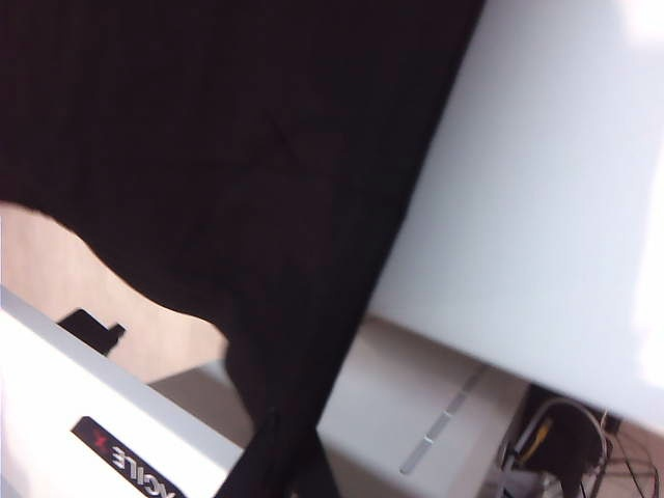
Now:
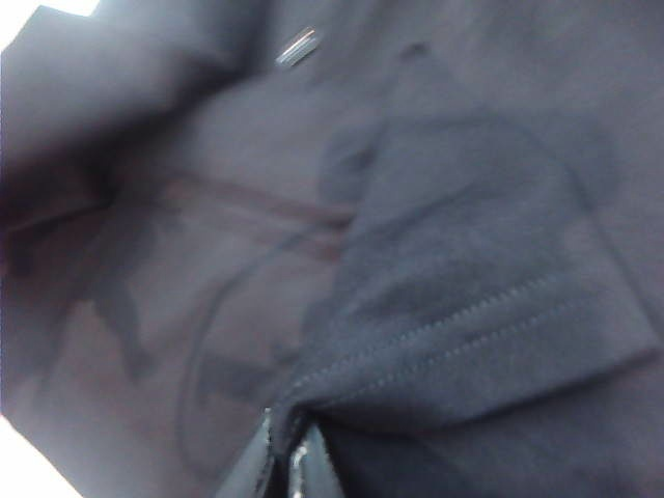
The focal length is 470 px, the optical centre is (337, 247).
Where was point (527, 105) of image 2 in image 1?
out of view
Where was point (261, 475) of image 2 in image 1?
on the gripper
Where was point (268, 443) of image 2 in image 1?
on the gripper
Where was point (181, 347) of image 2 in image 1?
out of view
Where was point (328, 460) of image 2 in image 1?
on the gripper
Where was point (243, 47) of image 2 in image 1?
out of view
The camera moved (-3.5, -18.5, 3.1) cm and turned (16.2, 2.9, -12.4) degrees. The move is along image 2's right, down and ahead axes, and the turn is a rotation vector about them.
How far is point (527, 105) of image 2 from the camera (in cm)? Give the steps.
In image 1: out of view, so can't triangulate
Depth ≈ 16.6 cm
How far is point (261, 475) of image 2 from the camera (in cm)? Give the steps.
In image 1: it moves with the camera, so can't triangulate
Depth ≈ 7.9 cm
